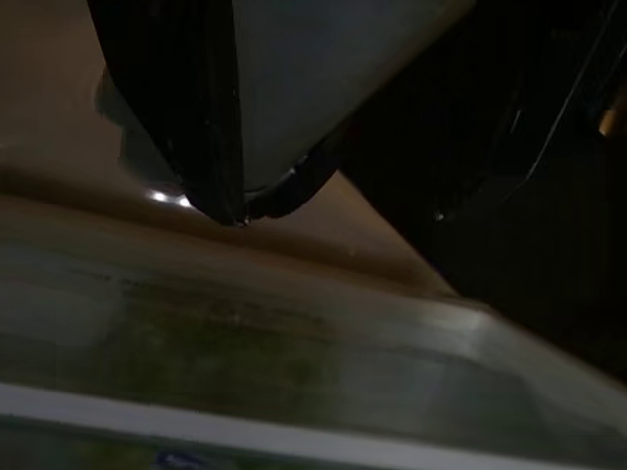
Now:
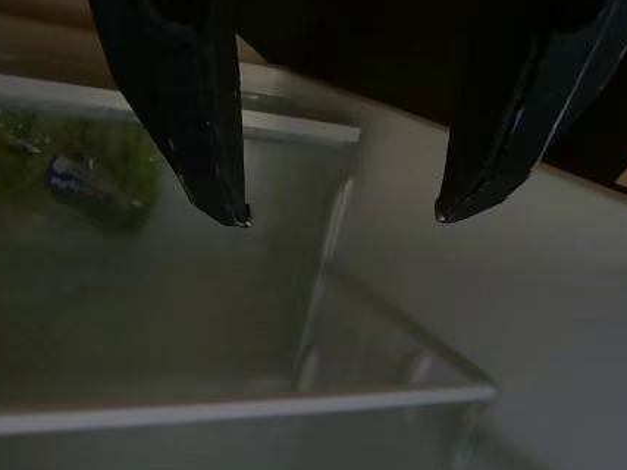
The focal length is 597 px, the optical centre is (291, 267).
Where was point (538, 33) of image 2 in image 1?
on the gripper
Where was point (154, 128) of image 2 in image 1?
on the gripper
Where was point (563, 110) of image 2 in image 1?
on the gripper
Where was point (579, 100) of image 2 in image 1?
on the gripper
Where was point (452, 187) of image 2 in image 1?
on the gripper
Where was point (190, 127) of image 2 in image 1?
on the gripper
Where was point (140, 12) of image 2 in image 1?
on the gripper
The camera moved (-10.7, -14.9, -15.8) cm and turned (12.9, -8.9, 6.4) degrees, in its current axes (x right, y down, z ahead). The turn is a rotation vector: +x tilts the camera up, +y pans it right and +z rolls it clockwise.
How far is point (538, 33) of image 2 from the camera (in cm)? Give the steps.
In image 1: it moves with the camera, so can't triangulate
Estimated depth ≈ 6.8 cm
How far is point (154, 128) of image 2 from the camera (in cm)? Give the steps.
In image 1: it moves with the camera, so can't triangulate
Estimated depth ≈ 8.2 cm
